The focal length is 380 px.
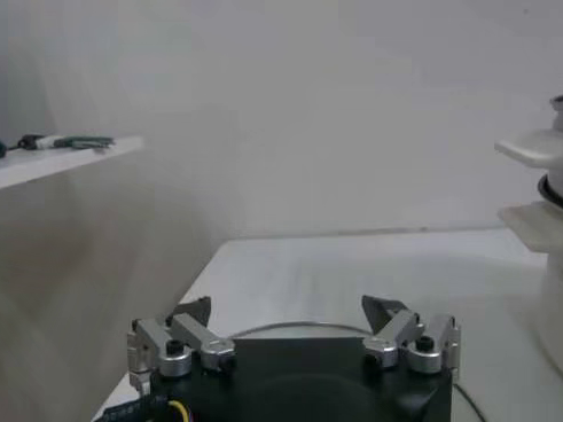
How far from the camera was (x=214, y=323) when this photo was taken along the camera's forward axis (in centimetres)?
44.6

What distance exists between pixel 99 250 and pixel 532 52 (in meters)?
0.832

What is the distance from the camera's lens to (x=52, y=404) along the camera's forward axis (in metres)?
0.925

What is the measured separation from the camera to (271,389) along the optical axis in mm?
138

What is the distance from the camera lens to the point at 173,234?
73.9 cm

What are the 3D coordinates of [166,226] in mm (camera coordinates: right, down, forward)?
(-226, 31, 736)

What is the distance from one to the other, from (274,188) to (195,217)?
0.545ft

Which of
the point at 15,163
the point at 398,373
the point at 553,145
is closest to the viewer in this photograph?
the point at 398,373

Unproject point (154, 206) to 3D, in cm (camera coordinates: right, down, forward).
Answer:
(-24.9, -0.8, 72.8)

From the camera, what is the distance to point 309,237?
684 mm

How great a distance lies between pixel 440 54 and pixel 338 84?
0.155 meters

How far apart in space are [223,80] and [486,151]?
444 mm

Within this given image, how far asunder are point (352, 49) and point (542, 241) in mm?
433

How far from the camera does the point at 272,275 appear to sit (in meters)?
0.553

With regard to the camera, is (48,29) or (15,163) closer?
(15,163)

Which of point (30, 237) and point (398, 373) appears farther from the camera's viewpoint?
point (30, 237)

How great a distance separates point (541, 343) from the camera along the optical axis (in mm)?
358

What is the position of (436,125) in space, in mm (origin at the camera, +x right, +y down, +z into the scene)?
(245, -135, 611)

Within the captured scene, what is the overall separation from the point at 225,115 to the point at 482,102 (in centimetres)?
41.0

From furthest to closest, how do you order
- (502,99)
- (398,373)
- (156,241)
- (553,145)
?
(156,241)
(502,99)
(553,145)
(398,373)

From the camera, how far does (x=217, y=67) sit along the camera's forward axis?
63.9cm

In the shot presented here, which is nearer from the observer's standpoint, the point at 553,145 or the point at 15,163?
the point at 553,145

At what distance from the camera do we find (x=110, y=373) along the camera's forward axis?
864mm
